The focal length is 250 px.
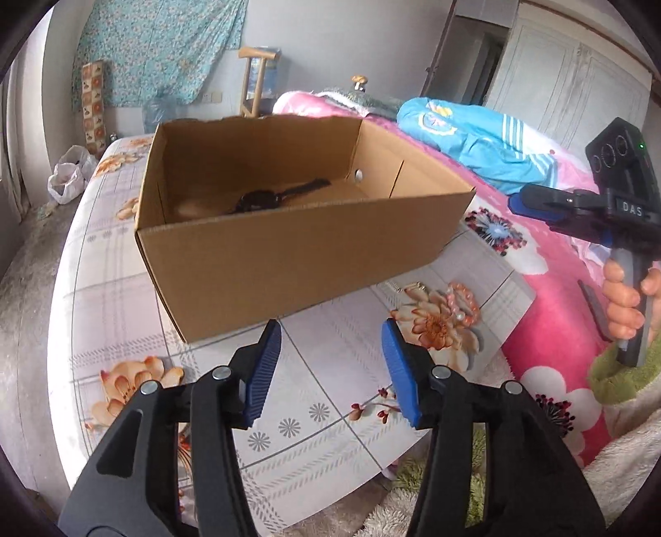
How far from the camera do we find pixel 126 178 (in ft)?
1.019

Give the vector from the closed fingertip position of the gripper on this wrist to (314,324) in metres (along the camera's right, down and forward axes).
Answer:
(-0.015, 0.018, 0.087)

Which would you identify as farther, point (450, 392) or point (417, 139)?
point (417, 139)

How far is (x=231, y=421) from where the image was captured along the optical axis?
0.204 ft

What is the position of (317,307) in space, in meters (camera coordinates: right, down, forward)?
(-0.013, 0.040, 0.232)

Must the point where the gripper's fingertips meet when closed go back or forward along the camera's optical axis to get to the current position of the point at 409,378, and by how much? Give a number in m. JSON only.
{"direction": "back", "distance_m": 0.055}

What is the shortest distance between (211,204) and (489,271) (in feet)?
1.280

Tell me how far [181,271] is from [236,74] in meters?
2.169

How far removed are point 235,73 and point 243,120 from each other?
6.365ft

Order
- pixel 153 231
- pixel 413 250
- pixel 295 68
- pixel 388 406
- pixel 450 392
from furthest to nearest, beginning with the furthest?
pixel 295 68 → pixel 413 250 → pixel 388 406 → pixel 153 231 → pixel 450 392

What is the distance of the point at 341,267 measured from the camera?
0.668 ft

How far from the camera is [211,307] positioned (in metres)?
0.157

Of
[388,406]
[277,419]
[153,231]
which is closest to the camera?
[153,231]

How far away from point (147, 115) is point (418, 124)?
1.778 m

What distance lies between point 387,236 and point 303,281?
77 millimetres

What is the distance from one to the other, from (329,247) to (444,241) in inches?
6.82

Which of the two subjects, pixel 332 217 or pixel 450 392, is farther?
pixel 332 217

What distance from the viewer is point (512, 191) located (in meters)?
0.605

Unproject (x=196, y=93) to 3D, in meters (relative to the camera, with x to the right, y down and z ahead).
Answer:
(-1.042, -1.298, 1.410)

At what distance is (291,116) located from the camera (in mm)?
299

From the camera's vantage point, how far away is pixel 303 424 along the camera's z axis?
15.3cm

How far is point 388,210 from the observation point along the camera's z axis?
175 mm

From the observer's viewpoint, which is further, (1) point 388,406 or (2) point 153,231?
(1) point 388,406

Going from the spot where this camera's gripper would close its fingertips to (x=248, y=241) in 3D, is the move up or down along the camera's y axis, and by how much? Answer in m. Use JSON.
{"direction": "up", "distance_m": 0.047}

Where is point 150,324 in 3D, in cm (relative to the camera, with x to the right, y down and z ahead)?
(-15.5, 5.2, 17.2)

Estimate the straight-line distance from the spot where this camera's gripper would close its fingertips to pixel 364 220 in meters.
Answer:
0.078

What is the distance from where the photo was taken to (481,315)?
0.265m
